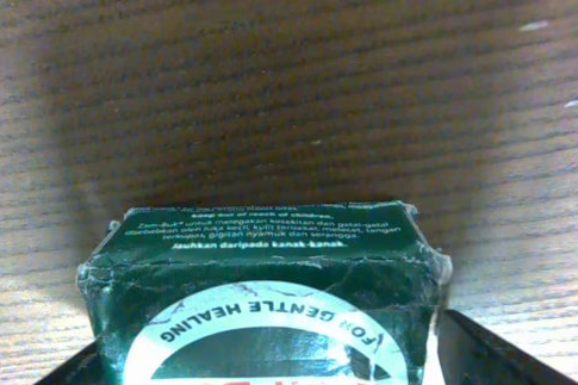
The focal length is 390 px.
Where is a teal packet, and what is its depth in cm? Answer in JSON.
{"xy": [262, 304], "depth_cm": 6.7}
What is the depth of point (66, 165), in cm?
8.5
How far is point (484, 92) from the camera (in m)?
0.076
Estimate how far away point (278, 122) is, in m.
0.080
